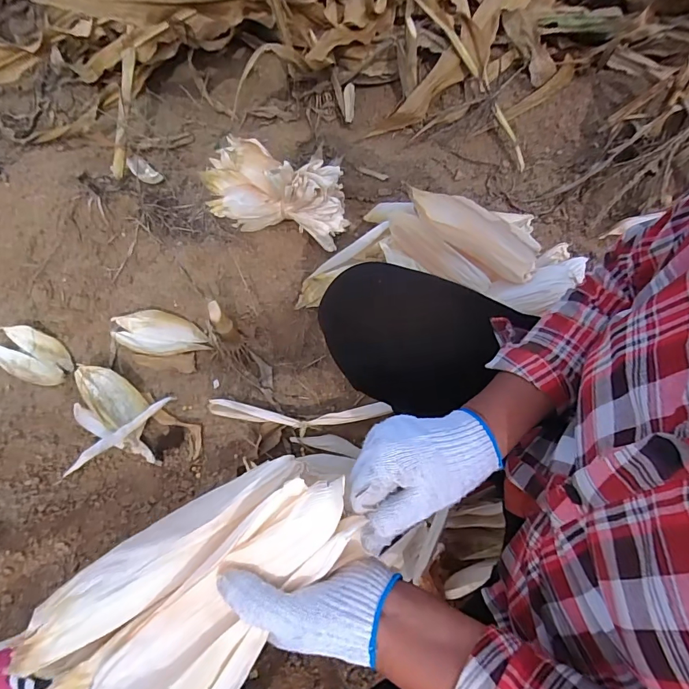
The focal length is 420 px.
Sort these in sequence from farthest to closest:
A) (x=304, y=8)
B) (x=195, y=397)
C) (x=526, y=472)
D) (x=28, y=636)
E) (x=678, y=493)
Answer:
(x=304, y=8)
(x=195, y=397)
(x=526, y=472)
(x=28, y=636)
(x=678, y=493)

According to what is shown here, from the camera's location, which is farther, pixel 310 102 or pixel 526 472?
pixel 310 102

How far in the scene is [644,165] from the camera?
0.942 meters

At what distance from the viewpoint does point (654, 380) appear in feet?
0.799

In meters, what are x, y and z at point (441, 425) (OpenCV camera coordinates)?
(0.078, 0.065, 0.340)

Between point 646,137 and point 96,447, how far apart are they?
1.337 metres

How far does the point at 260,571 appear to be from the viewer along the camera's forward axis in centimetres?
32.2

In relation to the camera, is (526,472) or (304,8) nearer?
(526,472)

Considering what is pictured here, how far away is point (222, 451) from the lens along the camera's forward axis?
2.694 ft

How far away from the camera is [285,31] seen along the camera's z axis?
1109mm

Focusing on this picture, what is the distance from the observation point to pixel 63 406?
873 mm

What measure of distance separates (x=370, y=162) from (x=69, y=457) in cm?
98.9

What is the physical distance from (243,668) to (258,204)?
2.418 feet

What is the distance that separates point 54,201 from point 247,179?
1.919 ft

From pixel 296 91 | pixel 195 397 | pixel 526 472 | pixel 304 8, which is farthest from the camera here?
pixel 296 91

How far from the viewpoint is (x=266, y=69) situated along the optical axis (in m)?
1.229

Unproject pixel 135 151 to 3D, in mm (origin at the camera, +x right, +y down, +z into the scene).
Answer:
(-568, -525, 1151)

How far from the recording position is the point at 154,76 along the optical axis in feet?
4.307

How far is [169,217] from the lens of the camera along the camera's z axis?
98.4 cm

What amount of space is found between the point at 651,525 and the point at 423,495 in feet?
0.456

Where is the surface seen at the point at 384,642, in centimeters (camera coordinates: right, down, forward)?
(2.7, 20.6, 29.3)

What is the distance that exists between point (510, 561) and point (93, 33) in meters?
1.573

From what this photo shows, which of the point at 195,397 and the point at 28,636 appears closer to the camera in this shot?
the point at 28,636
